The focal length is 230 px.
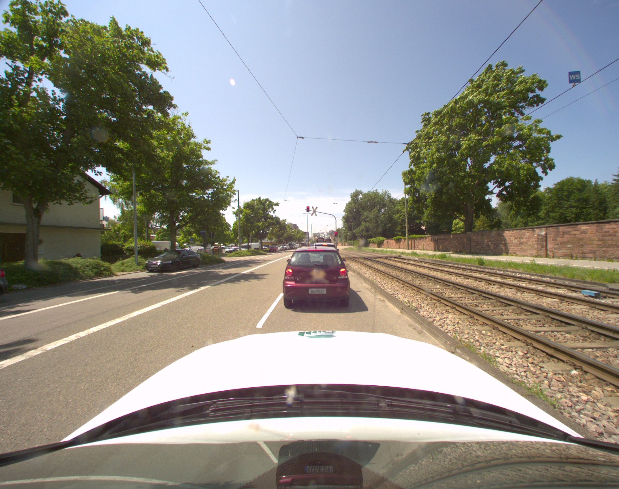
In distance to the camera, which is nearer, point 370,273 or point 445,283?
point 445,283

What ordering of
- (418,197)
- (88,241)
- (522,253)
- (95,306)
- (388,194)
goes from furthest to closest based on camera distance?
(388,194) > (418,197) > (88,241) > (522,253) > (95,306)

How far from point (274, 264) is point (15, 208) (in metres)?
17.2

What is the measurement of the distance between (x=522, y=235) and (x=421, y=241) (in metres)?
16.3

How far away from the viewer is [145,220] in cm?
2546

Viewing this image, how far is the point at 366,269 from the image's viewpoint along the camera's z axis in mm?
13640

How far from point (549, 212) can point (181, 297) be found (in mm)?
83890

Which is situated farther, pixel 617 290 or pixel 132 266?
pixel 132 266

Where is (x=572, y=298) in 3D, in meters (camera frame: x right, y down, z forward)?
(6.40, 1.34, 5.73)

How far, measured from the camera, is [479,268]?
40.5 feet

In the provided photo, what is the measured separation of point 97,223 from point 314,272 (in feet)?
79.2

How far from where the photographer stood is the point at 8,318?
526cm

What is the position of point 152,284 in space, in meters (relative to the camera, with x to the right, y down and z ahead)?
(-6.93, 1.76, 9.96)

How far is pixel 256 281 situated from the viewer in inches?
377

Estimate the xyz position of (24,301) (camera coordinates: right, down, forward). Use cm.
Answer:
(-941, 188, 752)

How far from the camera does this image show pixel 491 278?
9672 millimetres

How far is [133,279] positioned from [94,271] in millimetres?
2262

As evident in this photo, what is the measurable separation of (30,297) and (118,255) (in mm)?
15269

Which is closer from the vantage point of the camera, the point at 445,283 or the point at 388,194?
the point at 445,283

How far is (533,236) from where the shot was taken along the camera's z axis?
15653 mm

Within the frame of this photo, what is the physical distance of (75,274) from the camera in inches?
455

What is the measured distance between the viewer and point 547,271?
901 centimetres

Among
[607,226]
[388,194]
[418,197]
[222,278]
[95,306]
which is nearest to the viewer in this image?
[95,306]
